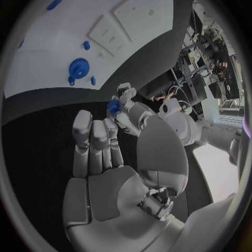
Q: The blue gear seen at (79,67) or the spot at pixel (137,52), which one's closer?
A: Of the spot at pixel (137,52) and the blue gear seen at (79,67), nearest the camera position is the blue gear seen at (79,67).
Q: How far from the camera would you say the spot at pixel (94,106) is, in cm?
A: In camera coordinates, the spot at pixel (94,106) has a depth of 80.0 cm.
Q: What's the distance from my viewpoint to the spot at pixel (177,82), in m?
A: In this image, the depth of the spot at pixel (177,82) is roughly 0.868 m.
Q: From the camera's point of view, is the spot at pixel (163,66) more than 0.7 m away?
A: no
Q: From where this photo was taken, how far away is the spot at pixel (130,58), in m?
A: The spot at pixel (130,58) is at a depth of 0.241 m.
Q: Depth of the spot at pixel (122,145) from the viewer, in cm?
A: The spot at pixel (122,145) is at a depth of 101.5 cm.
